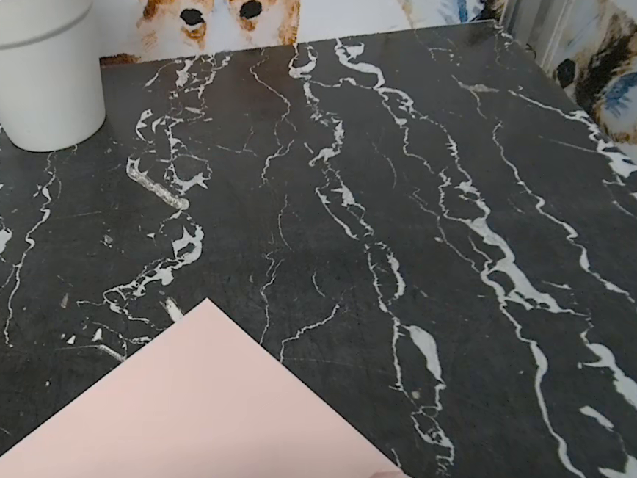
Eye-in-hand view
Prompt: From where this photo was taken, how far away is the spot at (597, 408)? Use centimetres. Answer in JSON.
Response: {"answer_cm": 20.3}

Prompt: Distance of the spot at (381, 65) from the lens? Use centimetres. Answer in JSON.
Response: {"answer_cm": 39.3}

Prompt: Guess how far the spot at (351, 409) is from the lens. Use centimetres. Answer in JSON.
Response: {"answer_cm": 19.3}

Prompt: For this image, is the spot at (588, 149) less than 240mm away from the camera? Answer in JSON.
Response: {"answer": false}

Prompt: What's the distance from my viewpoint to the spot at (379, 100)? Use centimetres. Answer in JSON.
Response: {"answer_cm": 35.9}

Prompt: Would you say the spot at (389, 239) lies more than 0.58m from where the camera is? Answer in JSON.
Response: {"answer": false}

